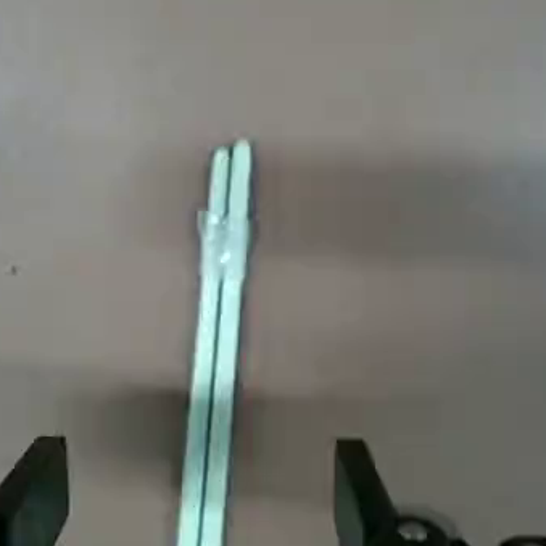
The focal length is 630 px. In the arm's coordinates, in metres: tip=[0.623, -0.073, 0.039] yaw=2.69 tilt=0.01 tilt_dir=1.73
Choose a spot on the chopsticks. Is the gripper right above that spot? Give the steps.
Chopsticks: pixel (219, 364)
Going straight down, the gripper lands at: (211, 404)
Error right in the image ≈ 0.003 m
Error up in the image ≈ 0.012 m
Image right, in the arm's axes = (cos(yaw), sin(yaw)) = (cos(2.69), sin(2.69)) = (-0.900, 0.436)
Image up, in the arm's axes = (-sin(yaw), cos(yaw)) = (-0.436, -0.900)
Move = error right * image right + error up * image up = 0.003 * (-0.900, 0.436) + 0.012 * (-0.436, -0.900) = (-0.008, -0.009) m
Target = tip + move = (0.623, -0.073) + (-0.008, -0.009) = (0.615, -0.082) m
Length of the move = sqrt((-0.008)^2 + (-0.009)^2) = 0.012 m
Lined up (within 0.02 m)? 0.012 < 0.02, so yes
